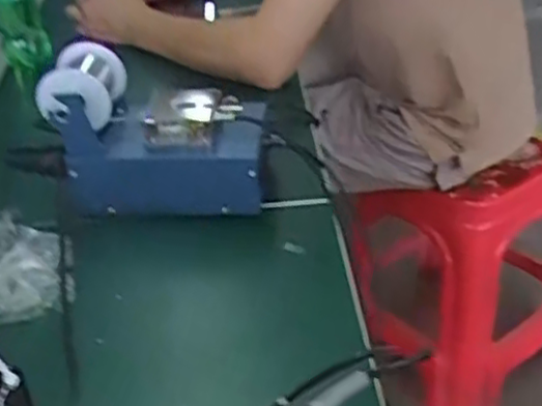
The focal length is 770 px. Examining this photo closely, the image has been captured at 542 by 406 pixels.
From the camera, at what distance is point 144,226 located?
0.755m

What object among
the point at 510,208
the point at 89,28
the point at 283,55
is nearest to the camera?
the point at 283,55

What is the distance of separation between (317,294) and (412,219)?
588mm

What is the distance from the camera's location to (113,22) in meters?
1.133

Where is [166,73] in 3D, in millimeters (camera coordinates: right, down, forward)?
(-138, -172, 1026)

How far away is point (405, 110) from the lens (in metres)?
1.187

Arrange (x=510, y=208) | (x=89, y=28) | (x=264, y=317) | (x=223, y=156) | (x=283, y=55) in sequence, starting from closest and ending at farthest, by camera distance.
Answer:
1. (x=223, y=156)
2. (x=264, y=317)
3. (x=283, y=55)
4. (x=89, y=28)
5. (x=510, y=208)

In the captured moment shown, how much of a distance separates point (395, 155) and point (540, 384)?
24.04 inches

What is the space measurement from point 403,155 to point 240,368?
0.546 meters

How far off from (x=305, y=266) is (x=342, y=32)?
0.530m

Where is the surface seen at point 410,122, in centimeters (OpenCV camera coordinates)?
(21.8, -12.5, 119.2)

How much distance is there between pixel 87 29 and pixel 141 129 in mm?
474

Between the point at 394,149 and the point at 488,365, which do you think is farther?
the point at 488,365

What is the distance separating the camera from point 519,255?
158.8 centimetres

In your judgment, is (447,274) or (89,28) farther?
(447,274)

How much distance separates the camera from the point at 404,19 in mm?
1036

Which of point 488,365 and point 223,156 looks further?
point 488,365

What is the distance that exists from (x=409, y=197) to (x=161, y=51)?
486mm

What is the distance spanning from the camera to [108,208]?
74.5 centimetres

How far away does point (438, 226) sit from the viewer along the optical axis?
4.306ft

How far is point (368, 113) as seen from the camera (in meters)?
1.224

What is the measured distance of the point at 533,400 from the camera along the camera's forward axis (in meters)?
1.451

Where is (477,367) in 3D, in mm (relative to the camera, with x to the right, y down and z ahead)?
(382, 305, 1413)
